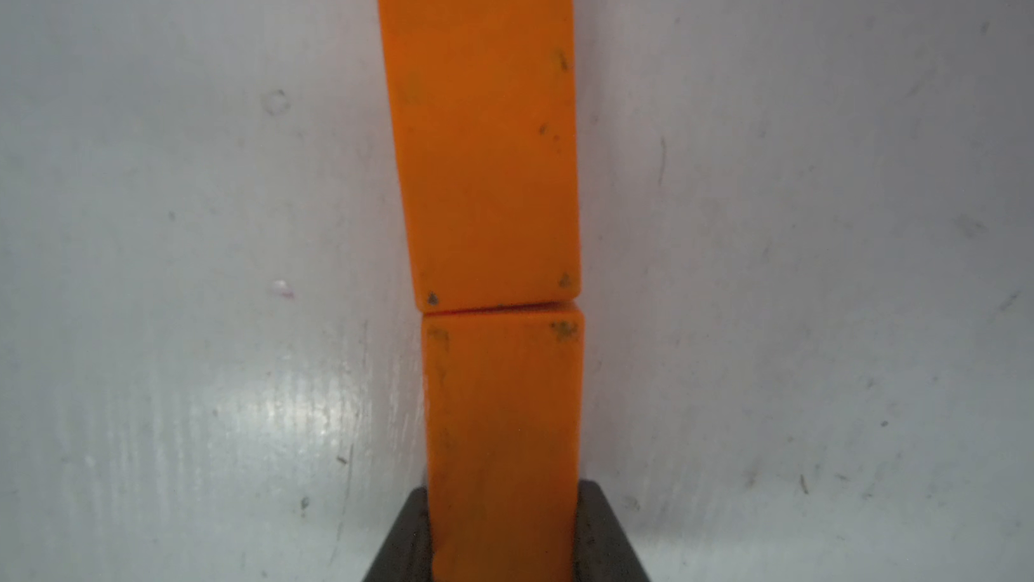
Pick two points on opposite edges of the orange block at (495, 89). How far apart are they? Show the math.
Actual size ≈ 2.9 cm
Edge pixels: (389, 92), (573, 87)
Size in pixels = √((573 − 389)² + (92 − 87)²) = 184 px
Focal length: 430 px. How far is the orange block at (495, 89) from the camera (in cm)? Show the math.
Depth = focal length × actual size ÷ size in pixels = 430 × 2.9 ÷ 184 = 6.8 cm
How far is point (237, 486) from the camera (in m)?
0.088
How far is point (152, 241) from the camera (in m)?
0.078
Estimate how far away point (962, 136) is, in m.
0.083
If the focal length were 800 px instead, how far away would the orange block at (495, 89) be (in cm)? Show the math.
Depth = focal length × actual size ÷ size in pixels = 800 × 2.9 ÷ 184 = 12.6 cm
